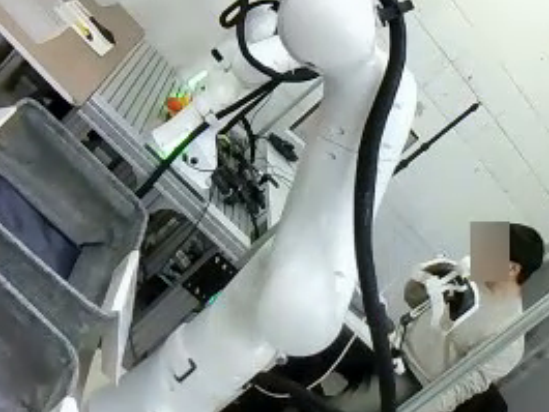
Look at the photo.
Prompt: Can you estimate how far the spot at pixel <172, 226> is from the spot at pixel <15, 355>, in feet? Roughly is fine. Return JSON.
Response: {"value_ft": 5}

